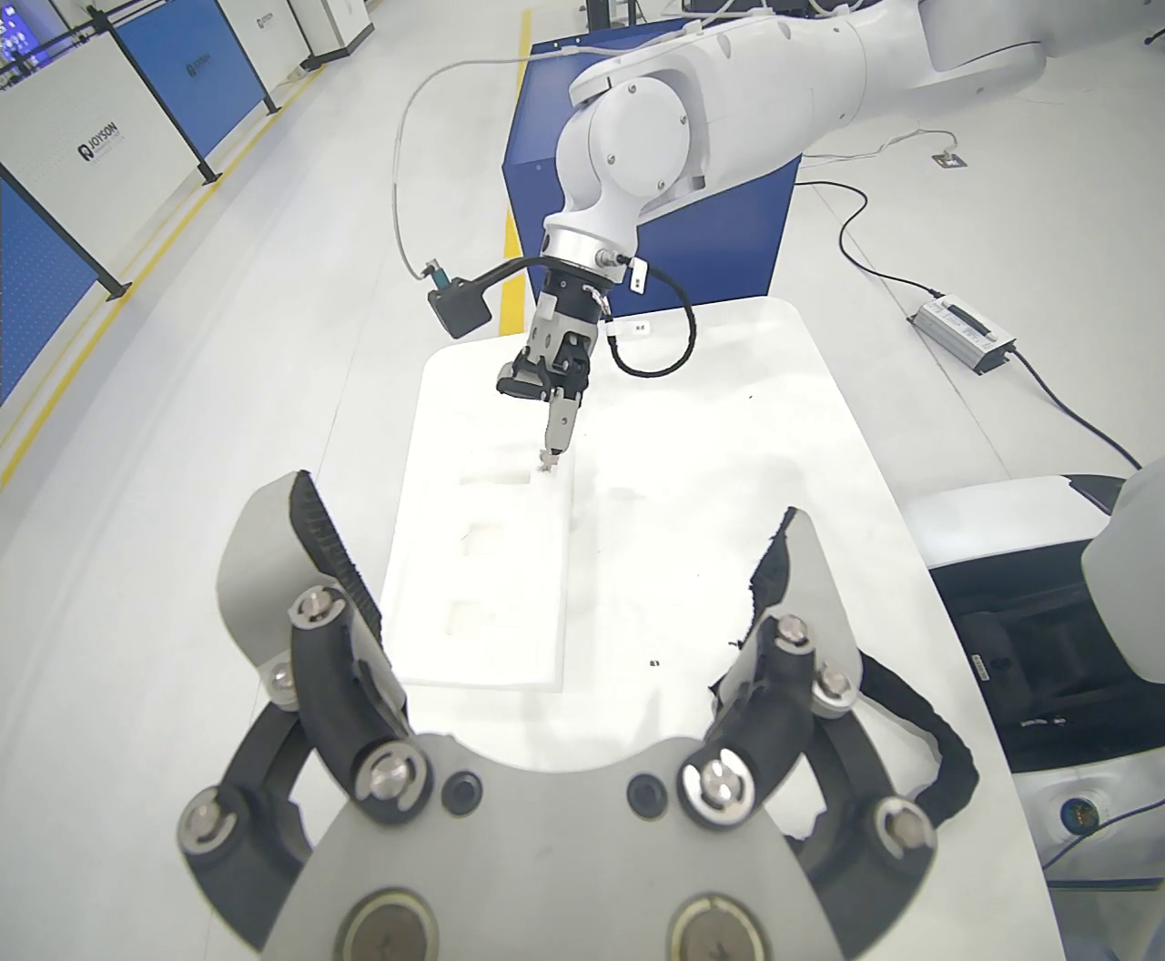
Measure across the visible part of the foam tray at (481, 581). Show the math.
True size ≈ 21.5 cm
Edges: (400, 503), (570, 519)
Size in the image = √((570 − 400)² + (519 − 503)²) = 171 px
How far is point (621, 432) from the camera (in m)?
0.588
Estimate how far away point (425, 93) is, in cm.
331.6
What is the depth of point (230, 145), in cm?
344.0
